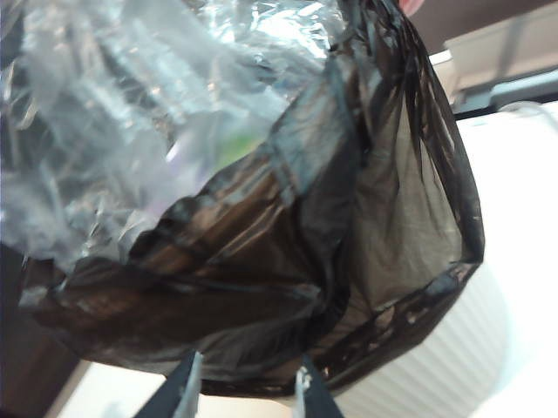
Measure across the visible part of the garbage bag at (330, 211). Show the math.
Actual span ~ 16.6 cm
Opposite edges: (141, 369), (451, 112)
Apparent span = sqrt((451 - 141)**2 + (369 - 112)**2) = 403 px
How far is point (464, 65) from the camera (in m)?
0.534
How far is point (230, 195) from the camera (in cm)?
12.7
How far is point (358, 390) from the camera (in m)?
0.227
